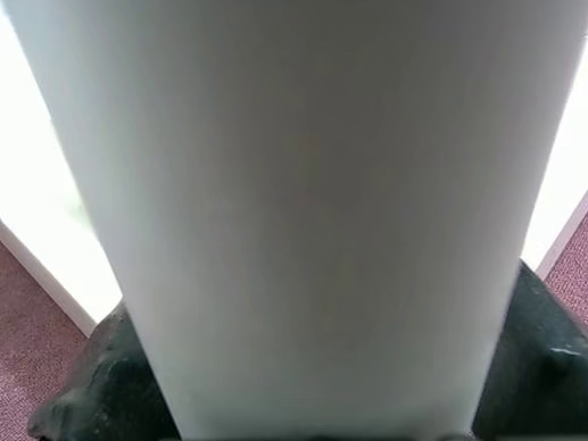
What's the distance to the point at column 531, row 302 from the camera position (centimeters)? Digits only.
6.9
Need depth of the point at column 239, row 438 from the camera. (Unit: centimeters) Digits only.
6.4
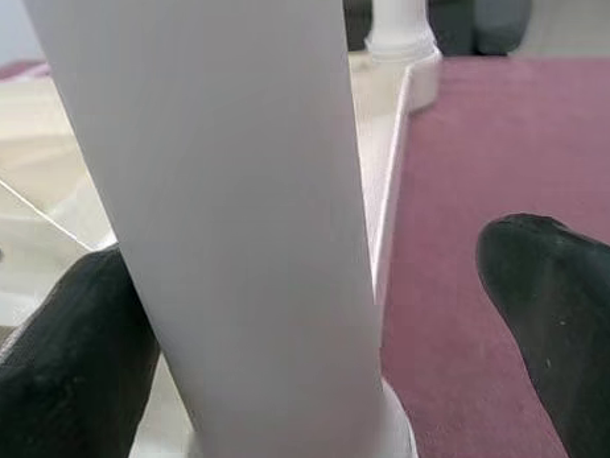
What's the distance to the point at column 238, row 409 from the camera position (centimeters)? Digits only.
8.7
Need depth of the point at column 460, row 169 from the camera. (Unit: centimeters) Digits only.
35.1
